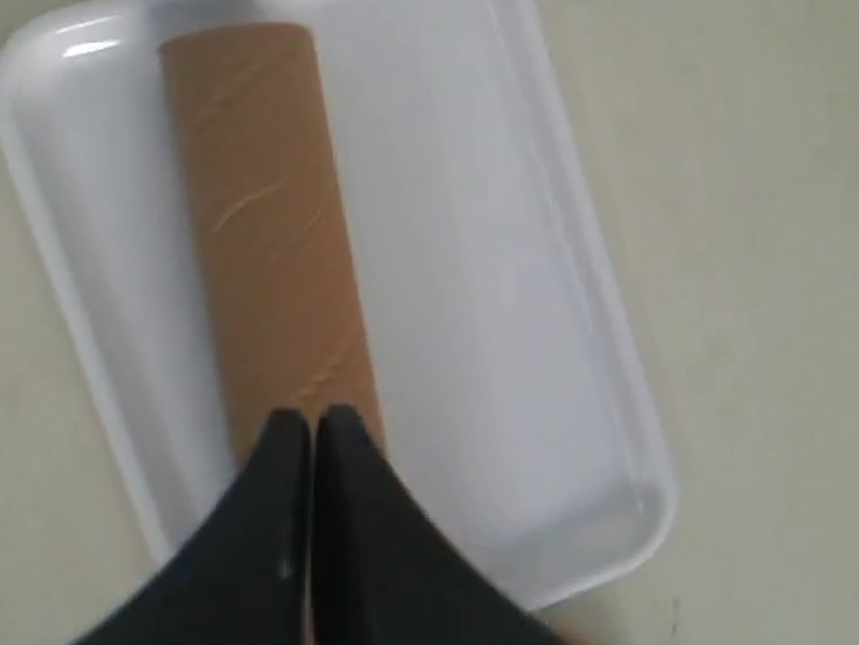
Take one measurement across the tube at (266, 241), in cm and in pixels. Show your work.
True span ≈ 4.9 cm
Edge pixels: (197, 254), (346, 228)
Apparent span = sqrt((346 - 197)^2 + (254 - 228)^2) = 151 px
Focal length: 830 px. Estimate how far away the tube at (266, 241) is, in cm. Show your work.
Distance from the camera = focal length * true span / apparent span = 830 * 4.9 / 151 = 26.9 cm
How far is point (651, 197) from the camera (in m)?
0.334
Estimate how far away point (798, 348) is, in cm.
34.9
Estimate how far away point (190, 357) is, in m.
0.298
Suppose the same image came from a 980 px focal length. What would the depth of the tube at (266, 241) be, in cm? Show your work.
Distance from the camera = focal length * true span / apparent span = 980 * 4.9 / 151 = 31.8 cm
